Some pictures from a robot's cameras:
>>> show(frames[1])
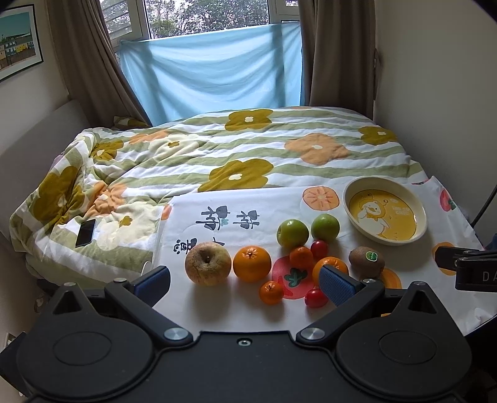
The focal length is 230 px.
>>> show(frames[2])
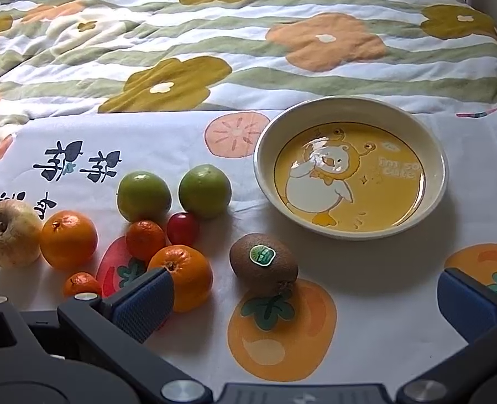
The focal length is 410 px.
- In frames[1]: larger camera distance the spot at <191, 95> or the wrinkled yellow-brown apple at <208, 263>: spot at <191, 95>
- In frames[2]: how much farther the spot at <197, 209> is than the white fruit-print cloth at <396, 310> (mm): 61
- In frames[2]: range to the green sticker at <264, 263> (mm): 340
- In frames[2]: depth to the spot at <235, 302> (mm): 361
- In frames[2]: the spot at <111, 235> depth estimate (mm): 417
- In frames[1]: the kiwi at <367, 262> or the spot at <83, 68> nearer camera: kiwi at <367, 262>
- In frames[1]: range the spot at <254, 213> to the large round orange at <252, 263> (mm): 155
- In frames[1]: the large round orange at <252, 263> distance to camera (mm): 342
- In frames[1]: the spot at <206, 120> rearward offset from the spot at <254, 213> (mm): 798
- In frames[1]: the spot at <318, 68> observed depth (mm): 1220
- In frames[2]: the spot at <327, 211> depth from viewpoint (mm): 403
